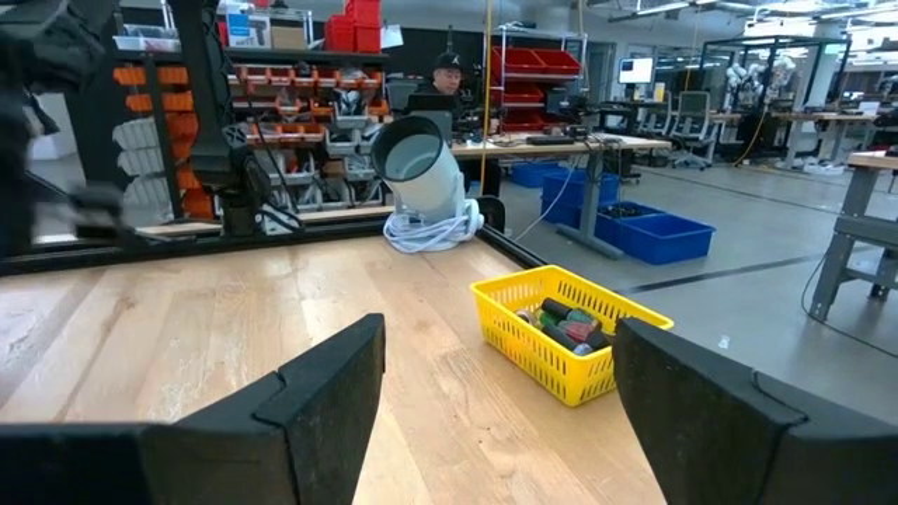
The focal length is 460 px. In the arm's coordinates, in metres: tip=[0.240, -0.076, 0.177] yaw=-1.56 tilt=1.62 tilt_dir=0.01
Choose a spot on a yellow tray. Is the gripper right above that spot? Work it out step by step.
Yellow tray: at (575, 376)
Spot straight below the gripper: below the image
Error right in the image ≈ 0.083 m
Error up in the image ≈ 0.200 m
Image right, in the arm's axes = (cos(yaw), sin(yaw)) = (cos(-1.56), sin(-1.56)) = (0.011, -1.000)
Image up, in the arm's axes = (-sin(yaw), cos(yaw)) = (1.000, 0.011)
Move = error right × image right + error up × image up = 0.083 × (0.011, -1.000) + 0.200 × (1.000, 0.011) = (0.201, -0.081) m
New position = tip + move = (0.240, -0.076) + (0.201, -0.081) = (0.441, -0.157) m
Distance to move = √(0.201² + (-0.081)²) = 0.217 m
Lined up (within 0.02 m)? 0.217 ≥ 0.02, so no
